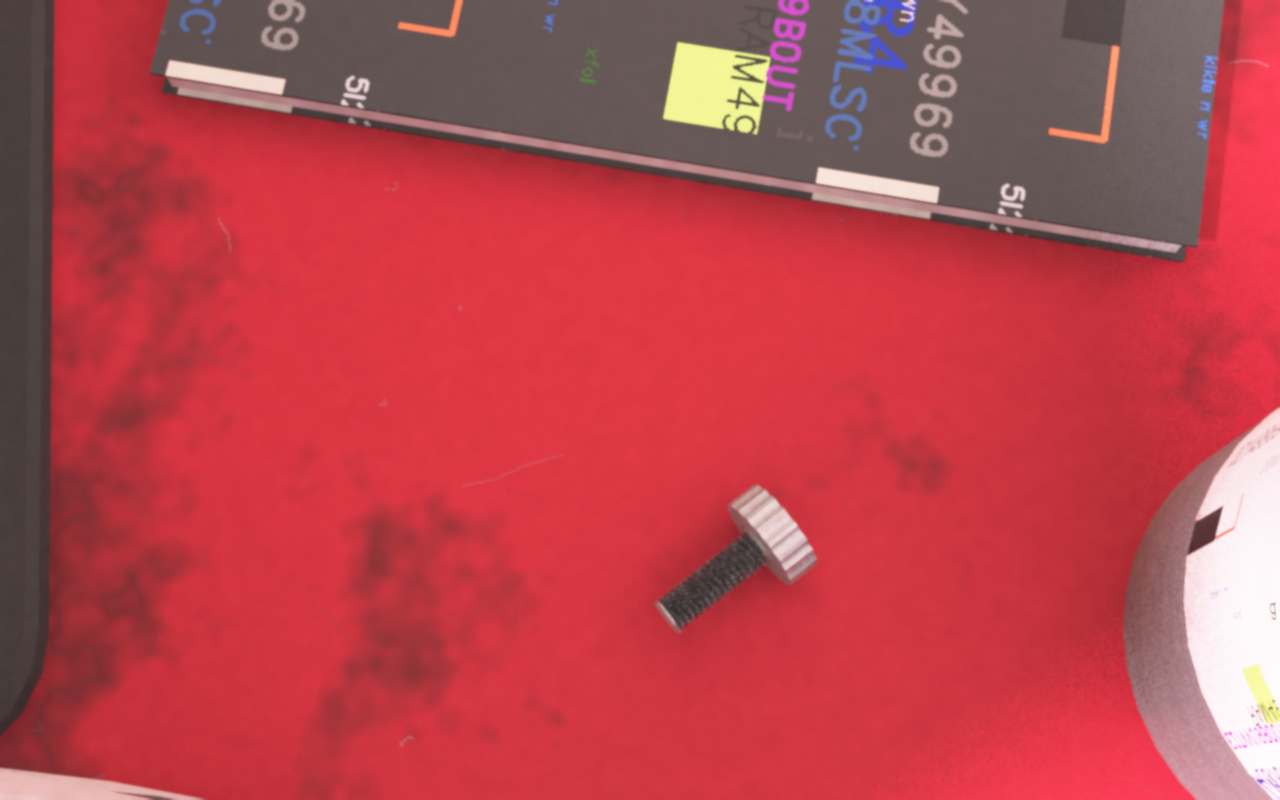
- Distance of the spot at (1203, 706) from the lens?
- 297 mm.
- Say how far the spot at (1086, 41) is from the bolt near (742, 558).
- 129 mm.
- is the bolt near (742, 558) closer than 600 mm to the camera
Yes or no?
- Yes.
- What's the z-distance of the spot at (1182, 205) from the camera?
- 348 mm.
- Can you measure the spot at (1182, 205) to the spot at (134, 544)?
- 218 mm.
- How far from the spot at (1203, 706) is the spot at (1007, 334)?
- 88 mm.
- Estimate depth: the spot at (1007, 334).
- 352 mm.
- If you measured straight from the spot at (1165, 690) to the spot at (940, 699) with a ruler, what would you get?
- 42 mm.
